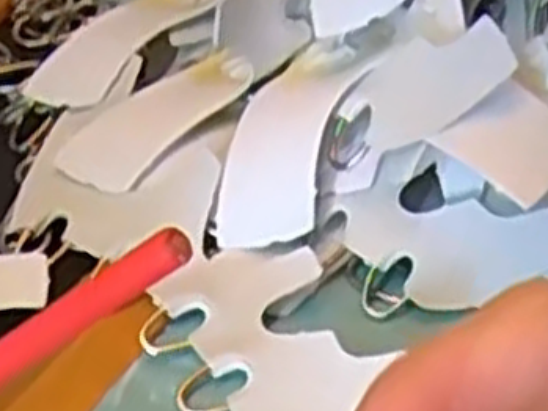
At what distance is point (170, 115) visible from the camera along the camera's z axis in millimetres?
436

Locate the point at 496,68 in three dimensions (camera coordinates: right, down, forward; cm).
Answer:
(7.3, -4.5, 35.9)

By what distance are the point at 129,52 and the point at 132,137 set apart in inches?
1.81

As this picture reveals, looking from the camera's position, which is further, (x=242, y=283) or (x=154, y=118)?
(x=154, y=118)

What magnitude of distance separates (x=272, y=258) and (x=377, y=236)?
0.125 feet

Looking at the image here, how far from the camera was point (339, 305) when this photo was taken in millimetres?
394

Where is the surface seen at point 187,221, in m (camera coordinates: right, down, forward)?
(-0.032, 0.006, 0.411)

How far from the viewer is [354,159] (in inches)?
15.66

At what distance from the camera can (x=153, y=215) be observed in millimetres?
412

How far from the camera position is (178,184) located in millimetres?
413

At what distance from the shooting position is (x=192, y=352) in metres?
0.378

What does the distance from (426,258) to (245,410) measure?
3.26 inches

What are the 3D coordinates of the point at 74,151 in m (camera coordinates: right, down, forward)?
(-0.077, -0.021, 0.437)

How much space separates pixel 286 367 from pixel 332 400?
21 millimetres

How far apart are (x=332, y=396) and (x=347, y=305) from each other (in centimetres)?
5.0

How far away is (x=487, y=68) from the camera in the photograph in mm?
362

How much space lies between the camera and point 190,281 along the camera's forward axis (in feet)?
1.291

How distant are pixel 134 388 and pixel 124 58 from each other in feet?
0.489

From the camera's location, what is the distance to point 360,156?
394 mm
